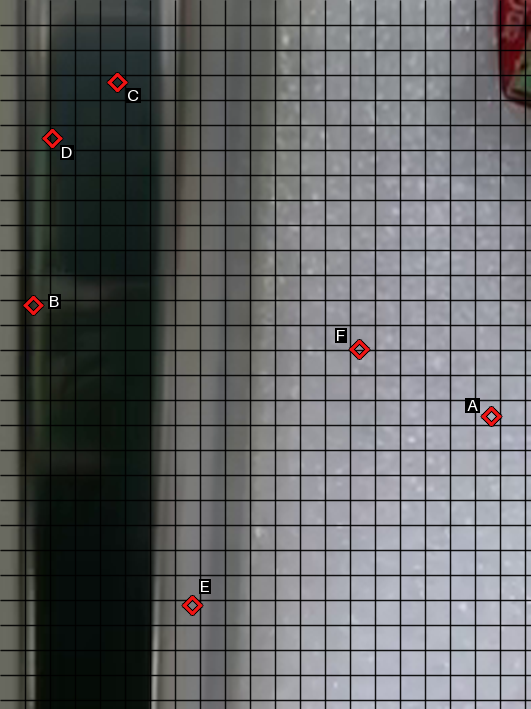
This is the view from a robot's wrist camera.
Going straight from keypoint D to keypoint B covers 1.3 centimetres.
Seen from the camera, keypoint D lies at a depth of 8.0 centimetres.
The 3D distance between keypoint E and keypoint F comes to 3.3 centimetres.
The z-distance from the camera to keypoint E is 11.5 centimetres.
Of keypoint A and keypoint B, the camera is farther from keypoint A.
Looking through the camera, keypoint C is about 7.9 centimetres away.
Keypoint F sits 10.9 centimetres from the camera.
